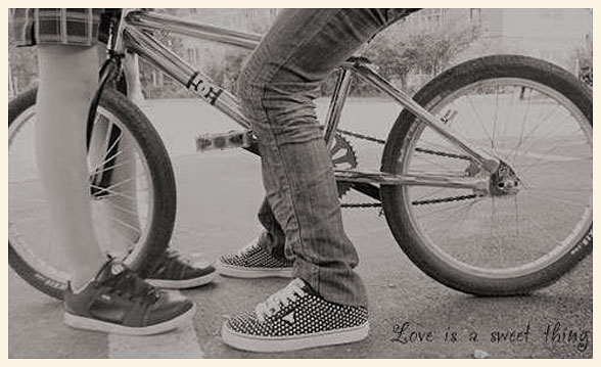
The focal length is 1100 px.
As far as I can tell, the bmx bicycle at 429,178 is 2.3 m from the camera.
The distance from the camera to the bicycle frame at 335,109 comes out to 2.3 m.
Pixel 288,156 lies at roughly 2.1 m from the camera.
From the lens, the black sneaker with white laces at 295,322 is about 2.1 m away.
